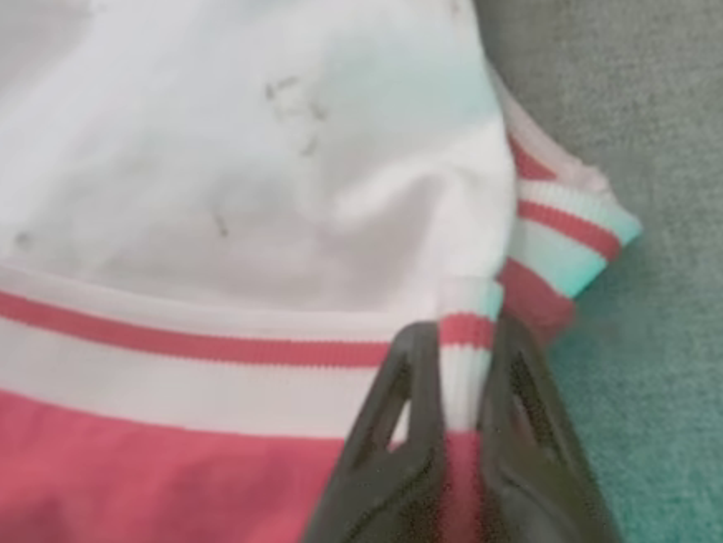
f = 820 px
> The white sleeve seen at [186, 100] and the point at [237, 427]: distance?
Around 2.1 in.
> The point at [614, 426] and the point at [134, 409]: distance?
Around 2.6 in.
> The point at [2, 78] and the point at [28, 214]: distance?
Around 1.6 in.
